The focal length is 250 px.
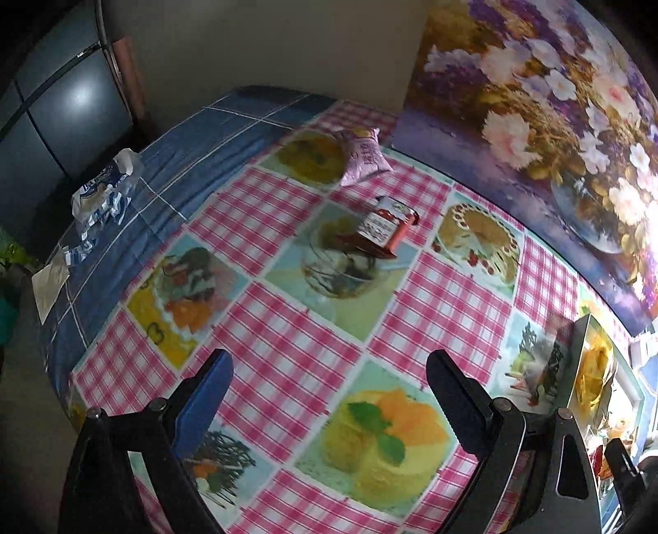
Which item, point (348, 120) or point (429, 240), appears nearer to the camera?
point (429, 240)

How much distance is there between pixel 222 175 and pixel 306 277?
0.667 ft

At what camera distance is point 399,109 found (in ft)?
1.20

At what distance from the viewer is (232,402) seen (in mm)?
189

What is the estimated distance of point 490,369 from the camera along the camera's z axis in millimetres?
197

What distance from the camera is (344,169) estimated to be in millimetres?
279

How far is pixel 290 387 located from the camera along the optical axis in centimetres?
19.6

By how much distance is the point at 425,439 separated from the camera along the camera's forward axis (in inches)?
6.82

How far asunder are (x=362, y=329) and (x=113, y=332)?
279 mm

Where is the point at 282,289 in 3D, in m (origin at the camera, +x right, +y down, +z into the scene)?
(-0.043, 0.007, 0.235)

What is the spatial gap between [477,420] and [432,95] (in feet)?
1.15

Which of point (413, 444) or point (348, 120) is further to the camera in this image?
point (348, 120)

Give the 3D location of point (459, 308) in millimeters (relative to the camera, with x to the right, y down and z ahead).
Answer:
(130, 27, 224)

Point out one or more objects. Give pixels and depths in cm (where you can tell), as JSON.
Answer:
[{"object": "small red box", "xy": [385, 228], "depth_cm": 23.5}, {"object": "blue-white plastic bag", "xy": [101, 197]}, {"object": "pink pouch", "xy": [364, 158], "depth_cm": 27.0}, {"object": "checked cloth", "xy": [288, 341], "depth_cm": 21.4}]

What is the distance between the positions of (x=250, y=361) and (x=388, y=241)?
16.5cm

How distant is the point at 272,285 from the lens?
0.24 m

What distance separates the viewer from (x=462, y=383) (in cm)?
8.0
